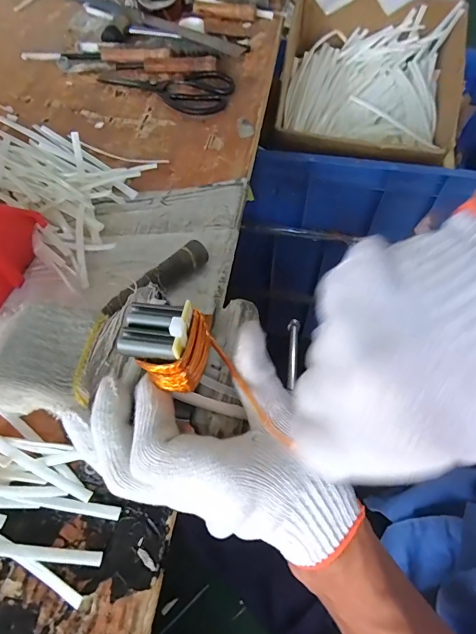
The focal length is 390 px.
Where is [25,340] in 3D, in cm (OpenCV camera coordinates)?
(-15.3, 1.7, 28.3)

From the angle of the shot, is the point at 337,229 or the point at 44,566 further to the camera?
the point at 337,229

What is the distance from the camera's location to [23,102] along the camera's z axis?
67.3 centimetres

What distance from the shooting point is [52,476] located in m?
0.328

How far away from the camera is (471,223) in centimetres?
15.6

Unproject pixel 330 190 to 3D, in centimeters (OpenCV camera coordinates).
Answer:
(17.8, -24.1, 75.2)

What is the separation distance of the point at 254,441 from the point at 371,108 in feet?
2.765

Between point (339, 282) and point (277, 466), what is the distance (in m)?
0.109

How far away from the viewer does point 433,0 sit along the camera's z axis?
805 millimetres

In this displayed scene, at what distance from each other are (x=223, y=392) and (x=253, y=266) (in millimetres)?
831

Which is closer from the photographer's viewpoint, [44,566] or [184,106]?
[44,566]

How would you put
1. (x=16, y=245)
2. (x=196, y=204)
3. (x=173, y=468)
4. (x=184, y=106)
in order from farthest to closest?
1. (x=184, y=106)
2. (x=196, y=204)
3. (x=16, y=245)
4. (x=173, y=468)

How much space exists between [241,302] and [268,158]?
51.9 cm

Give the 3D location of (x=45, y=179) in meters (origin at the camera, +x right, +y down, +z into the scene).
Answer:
(-0.245, -0.175, 0.501)

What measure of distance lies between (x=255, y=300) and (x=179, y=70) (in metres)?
0.585

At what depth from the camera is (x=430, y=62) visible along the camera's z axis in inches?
33.43

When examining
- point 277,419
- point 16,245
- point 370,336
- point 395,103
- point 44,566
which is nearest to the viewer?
point 370,336

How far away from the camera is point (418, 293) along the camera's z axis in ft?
0.486

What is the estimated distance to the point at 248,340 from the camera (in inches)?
9.03

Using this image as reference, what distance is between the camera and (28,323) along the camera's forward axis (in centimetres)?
29.0

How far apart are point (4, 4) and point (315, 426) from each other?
119.2 cm

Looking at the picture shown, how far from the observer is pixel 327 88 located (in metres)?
0.834

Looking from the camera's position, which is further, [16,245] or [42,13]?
[42,13]
